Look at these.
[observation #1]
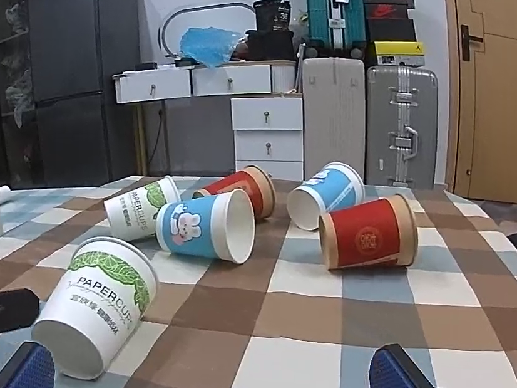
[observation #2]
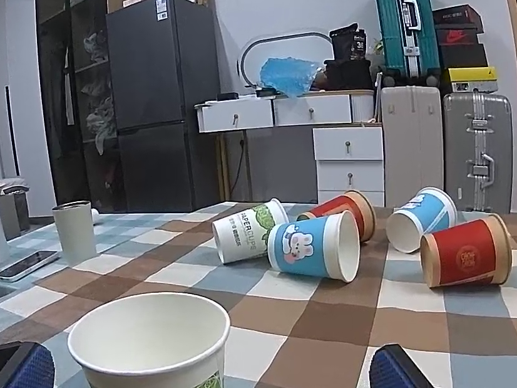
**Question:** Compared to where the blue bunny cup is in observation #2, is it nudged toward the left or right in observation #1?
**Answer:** left

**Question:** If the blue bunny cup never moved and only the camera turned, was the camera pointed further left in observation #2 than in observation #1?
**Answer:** yes

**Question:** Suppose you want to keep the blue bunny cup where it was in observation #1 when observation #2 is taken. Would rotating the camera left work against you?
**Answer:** yes

